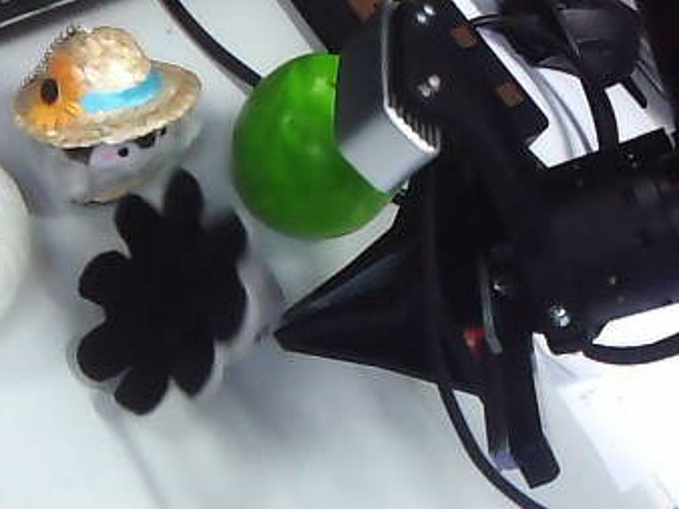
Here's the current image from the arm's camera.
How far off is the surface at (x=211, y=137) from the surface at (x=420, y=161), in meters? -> 0.184 meters
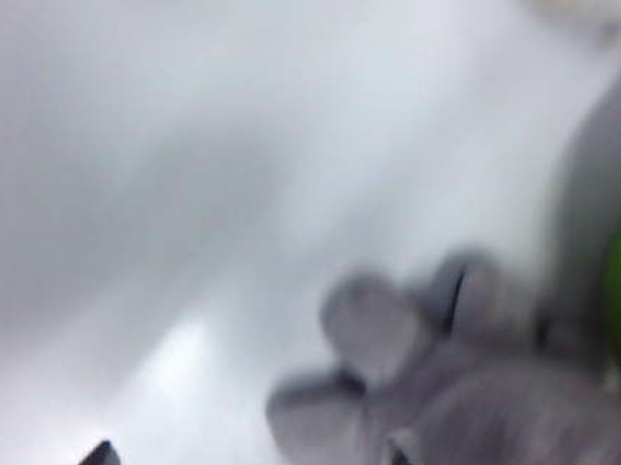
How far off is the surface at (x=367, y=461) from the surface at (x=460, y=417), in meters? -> 0.027 meters
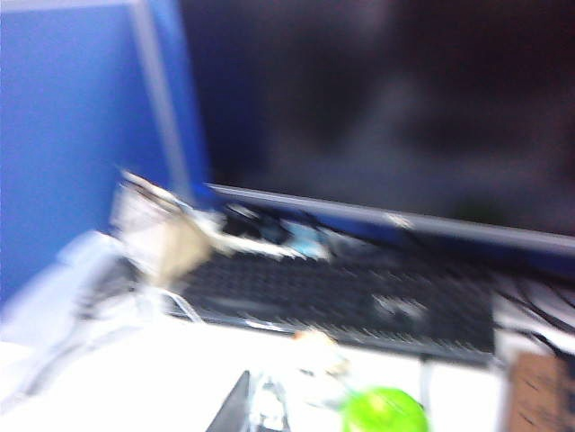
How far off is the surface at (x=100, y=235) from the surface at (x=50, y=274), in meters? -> 0.098 meters
